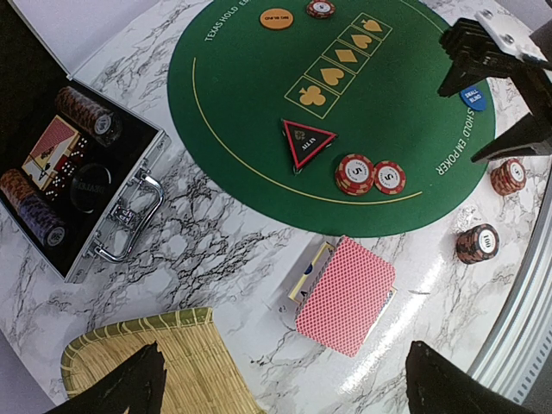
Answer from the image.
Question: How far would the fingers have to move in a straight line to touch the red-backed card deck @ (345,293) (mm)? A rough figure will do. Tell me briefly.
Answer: Close to 171 millimeters.

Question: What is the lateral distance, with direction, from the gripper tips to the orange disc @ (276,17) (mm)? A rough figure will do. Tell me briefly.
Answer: 10 millimeters to the left.

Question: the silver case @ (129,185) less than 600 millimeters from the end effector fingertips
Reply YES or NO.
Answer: YES

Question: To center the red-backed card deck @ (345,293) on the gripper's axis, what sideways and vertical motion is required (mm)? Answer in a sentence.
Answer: Go 57 millimeters to the right and 85 millimeters down.

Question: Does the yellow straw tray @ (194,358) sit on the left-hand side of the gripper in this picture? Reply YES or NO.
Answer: YES

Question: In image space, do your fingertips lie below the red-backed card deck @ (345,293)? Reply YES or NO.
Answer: YES.

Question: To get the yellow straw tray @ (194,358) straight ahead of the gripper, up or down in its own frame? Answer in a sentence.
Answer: To aim directly at the yellow straw tray @ (194,358), the end effector must shift, in its own frame, down.

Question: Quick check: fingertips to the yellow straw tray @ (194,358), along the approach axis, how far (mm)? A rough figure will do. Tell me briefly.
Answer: About 108 millimeters.

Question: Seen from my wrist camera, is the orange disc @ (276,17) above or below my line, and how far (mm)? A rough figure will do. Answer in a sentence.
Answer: Shift 199 millimeters up to line up.

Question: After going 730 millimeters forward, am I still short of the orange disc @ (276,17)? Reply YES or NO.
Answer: NO

